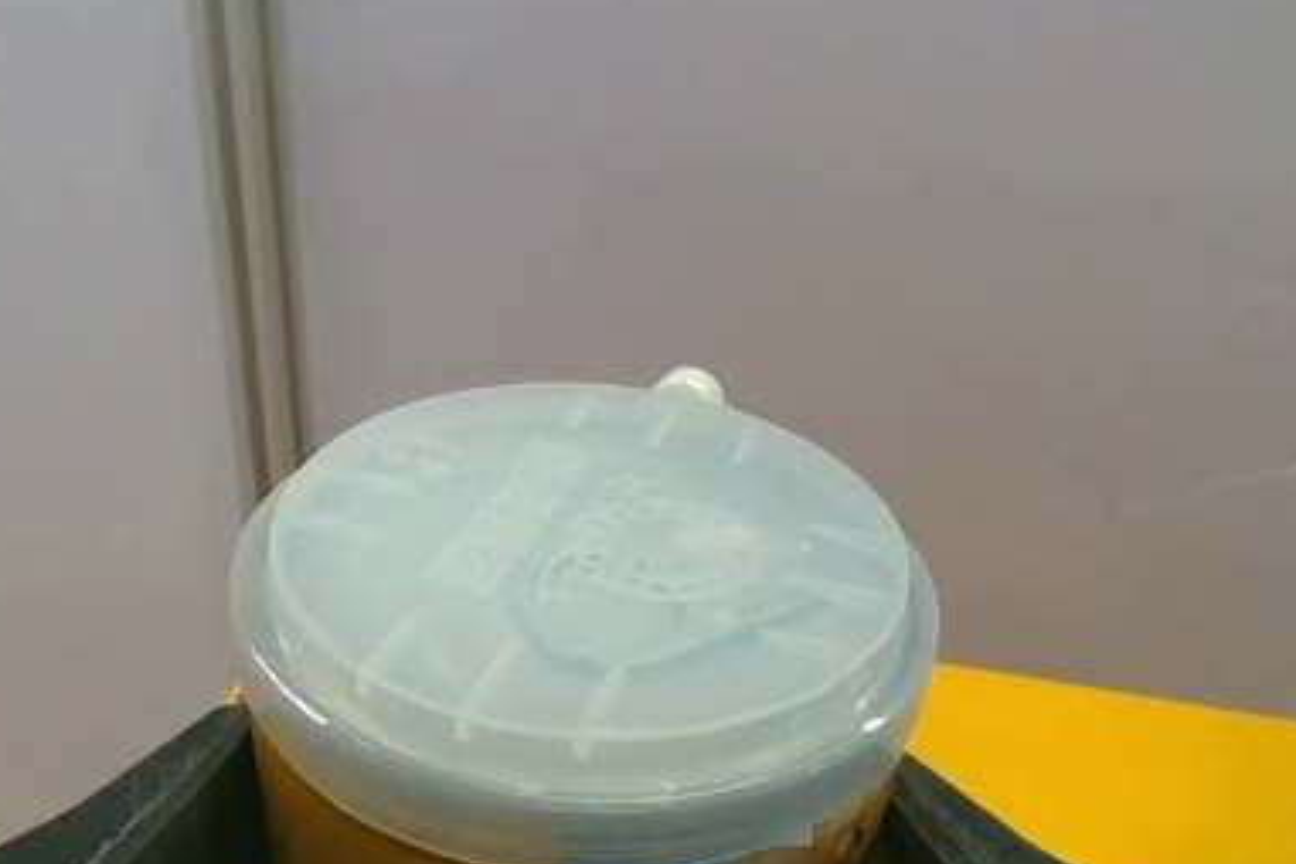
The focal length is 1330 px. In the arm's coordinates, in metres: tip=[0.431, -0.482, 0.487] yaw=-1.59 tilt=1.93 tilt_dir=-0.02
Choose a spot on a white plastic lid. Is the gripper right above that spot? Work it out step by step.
White plastic lid: at (607, 630)
Going straight down, the gripper lands at: (565, 755)
Offset right in the picture ~ 0.004 m
Offset up in the picture ~ -0.025 m (as if seen from straight overhead; perspective puts the point's pixel above the landing spot)
Picture right, in the arm's axes = (cos(yaw), sin(yaw)) = (cos(-1.59), sin(-1.59)) = (-0.019, -1.000)
Picture up, in the arm's axes = (-sin(yaw), cos(yaw)) = (1.000, -0.019)
Move = offset right * picture right + offset up * picture up = 0.004 * (-0.019, -1.000) + (-0.025) * (1.000, -0.019) = (-0.025, -0.004) m
Goal = tip + move = (0.431, -0.482) + (-0.025, -0.004) = (0.406, -0.486) m
Length of the move = sqrt((-0.025)**2 + (-0.004)**2) = 0.025 m
Lined up (within 0.02 m)? 0.025 >= 0.02, so no
